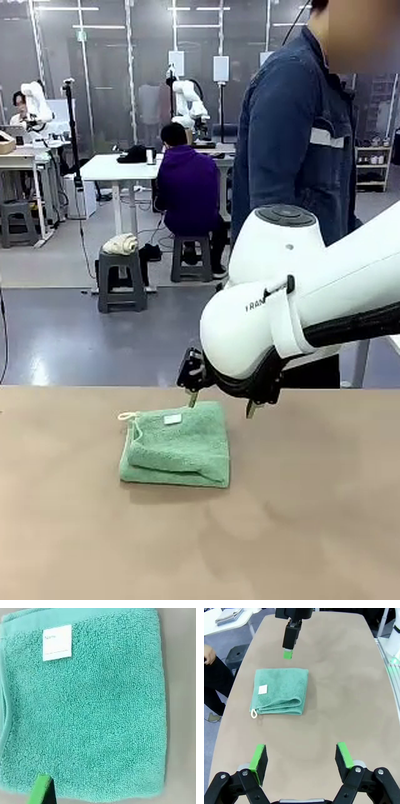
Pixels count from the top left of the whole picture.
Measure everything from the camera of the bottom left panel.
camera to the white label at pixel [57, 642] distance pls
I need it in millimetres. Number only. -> 259
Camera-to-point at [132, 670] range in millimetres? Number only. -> 239
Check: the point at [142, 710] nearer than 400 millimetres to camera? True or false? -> True
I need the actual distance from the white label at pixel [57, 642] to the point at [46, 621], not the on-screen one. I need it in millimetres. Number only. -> 28
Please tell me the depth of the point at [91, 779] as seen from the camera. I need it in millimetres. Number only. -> 261
